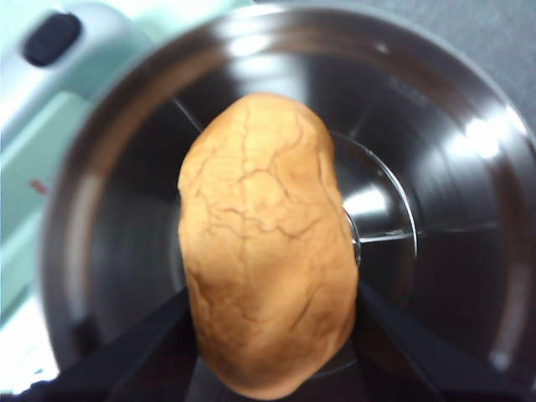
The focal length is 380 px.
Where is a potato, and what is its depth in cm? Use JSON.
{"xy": [264, 243], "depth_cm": 9.4}
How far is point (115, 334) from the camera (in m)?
0.129
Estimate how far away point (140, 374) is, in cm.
7.6
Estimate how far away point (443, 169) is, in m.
0.142
